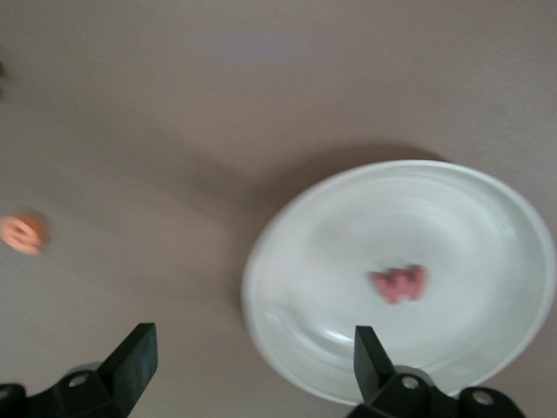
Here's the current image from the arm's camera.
**Question:** Is pixel [30, 373] farther from the camera than pixel [403, 264], or is it the other way around? Answer in JSON.
**Answer:** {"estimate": "pixel [30, 373]"}

**Question:** which one is more distant pixel [142, 98] or pixel [333, 283]
Answer in JSON.
**Answer:** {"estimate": "pixel [333, 283]"}

**Question:** From this vantage point, how far off is pixel [63, 178]? I need it in cm. A rough figure will do. Answer in JSON.
**Answer:** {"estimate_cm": 23}

**Question:** please estimate depth for pixel [294, 116]
I need it in cm. A rough figure will do. Answer in JSON.
**Answer:** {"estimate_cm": 20}

